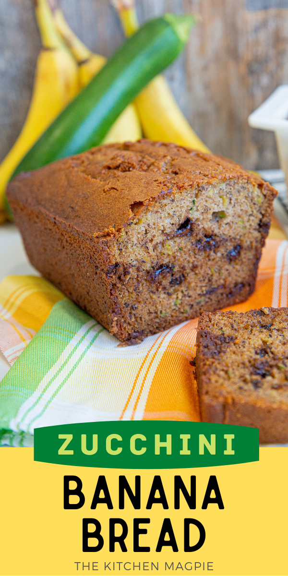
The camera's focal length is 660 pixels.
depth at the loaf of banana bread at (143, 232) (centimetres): 36.8
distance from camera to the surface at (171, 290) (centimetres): 39.6
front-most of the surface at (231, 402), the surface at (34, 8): surface at (231, 402)
